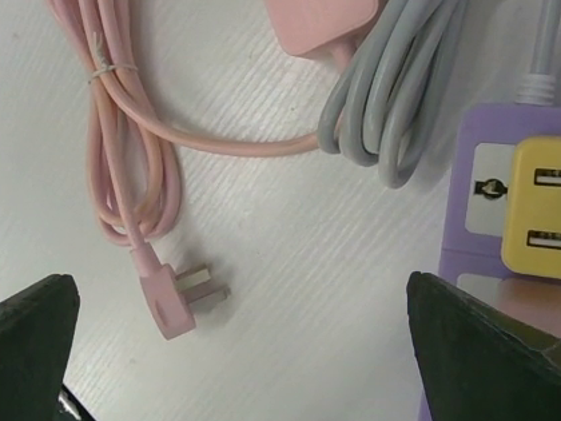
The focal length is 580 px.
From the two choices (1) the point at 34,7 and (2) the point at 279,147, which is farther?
(1) the point at 34,7

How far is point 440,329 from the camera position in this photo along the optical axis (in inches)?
4.93

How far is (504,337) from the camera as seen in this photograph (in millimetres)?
100

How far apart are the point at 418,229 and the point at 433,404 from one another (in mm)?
135

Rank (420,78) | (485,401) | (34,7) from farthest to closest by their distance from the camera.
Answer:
(34,7)
(420,78)
(485,401)

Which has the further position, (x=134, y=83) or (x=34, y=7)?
(x=34, y=7)

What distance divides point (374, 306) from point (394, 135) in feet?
0.288

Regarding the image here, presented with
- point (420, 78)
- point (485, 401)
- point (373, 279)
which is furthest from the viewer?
point (373, 279)

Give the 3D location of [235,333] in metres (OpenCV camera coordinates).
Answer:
(-0.023, 0.064, 0.299)

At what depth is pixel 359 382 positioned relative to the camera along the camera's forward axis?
277mm

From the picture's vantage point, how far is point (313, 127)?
271mm

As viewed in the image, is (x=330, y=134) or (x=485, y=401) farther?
(x=330, y=134)

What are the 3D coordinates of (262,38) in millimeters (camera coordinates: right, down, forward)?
(-9, -82, 275)

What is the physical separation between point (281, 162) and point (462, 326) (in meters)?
0.176

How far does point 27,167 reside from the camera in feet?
1.112

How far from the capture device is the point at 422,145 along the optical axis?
248 mm

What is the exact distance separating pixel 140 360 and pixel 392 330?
0.145m

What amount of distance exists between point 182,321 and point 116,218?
6.3 centimetres

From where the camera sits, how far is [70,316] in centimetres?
14.2

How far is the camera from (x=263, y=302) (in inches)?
11.44

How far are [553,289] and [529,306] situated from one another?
0.049ft

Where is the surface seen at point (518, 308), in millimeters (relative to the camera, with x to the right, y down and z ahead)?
(71, 29, 178)

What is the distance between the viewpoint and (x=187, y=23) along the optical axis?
0.288m
